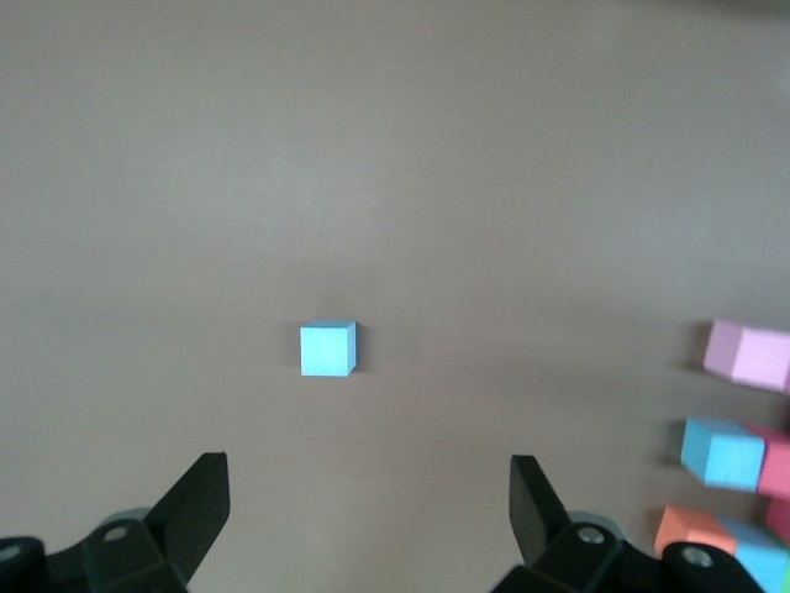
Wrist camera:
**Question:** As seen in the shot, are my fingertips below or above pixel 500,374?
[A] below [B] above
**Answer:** [A] below

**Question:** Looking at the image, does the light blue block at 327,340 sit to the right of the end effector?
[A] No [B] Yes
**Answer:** [A] No

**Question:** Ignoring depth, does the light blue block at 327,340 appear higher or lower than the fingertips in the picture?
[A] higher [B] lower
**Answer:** [A] higher

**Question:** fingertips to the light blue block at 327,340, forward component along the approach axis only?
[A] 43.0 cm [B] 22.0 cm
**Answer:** [A] 43.0 cm

